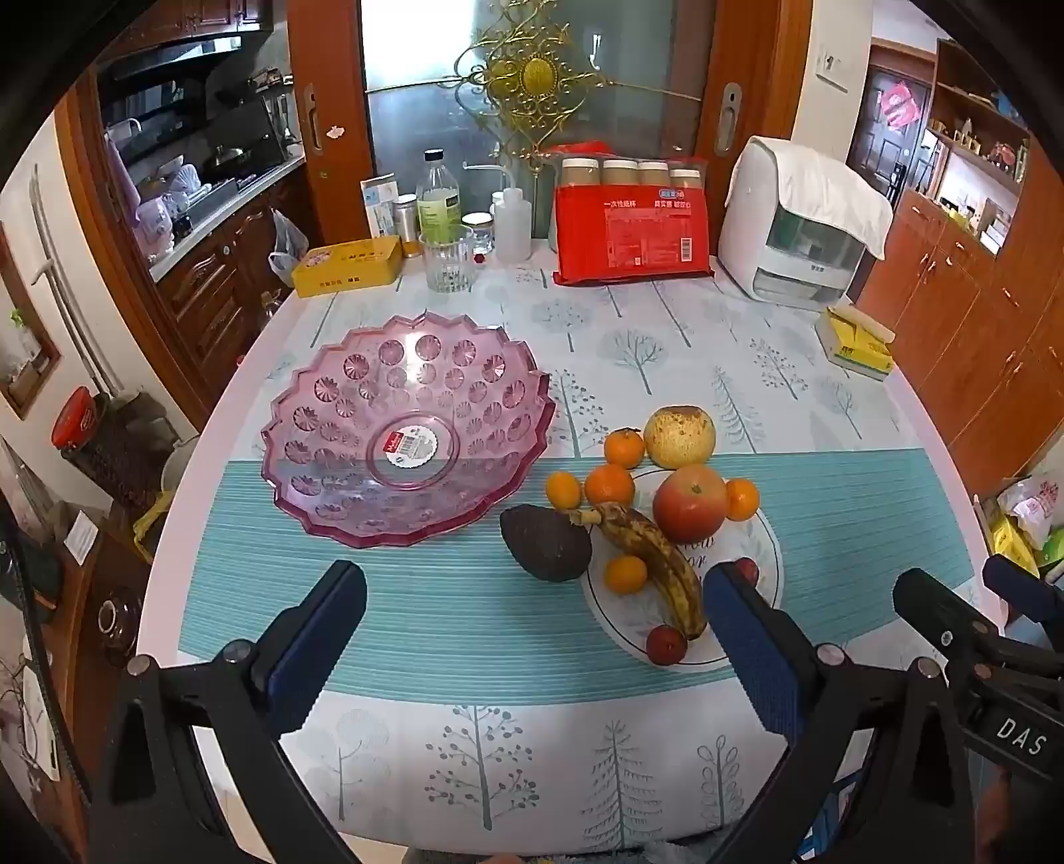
If both were the same real size, which would look smaller in the photo: the red apple or the red package?
[A] the red package [B] the red apple
Answer: A
If you swept your gaze across the photo from one side edge to the other, which edge, right or left, should you start from to reach the yellow tin located at (346, 265) as late as possible?
[A] right [B] left
Answer: A
As a diptych made by cutting this image in two, which panel omits the part of the yellow tin located at (346, 265), right or left?
[A] left [B] right
Answer: B
To touch the red package, would the camera have to travel farther than the dark avocado is from it?
[A] yes [B] no
Answer: A
